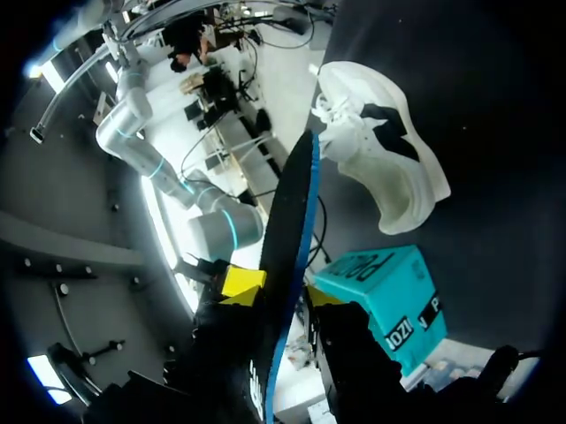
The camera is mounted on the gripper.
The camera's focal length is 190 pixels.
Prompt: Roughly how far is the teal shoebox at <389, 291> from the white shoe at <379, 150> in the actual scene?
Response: 0.24 metres

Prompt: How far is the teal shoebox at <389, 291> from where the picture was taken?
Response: 0.28 metres

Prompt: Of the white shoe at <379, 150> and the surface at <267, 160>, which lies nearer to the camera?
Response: The white shoe at <379, 150>

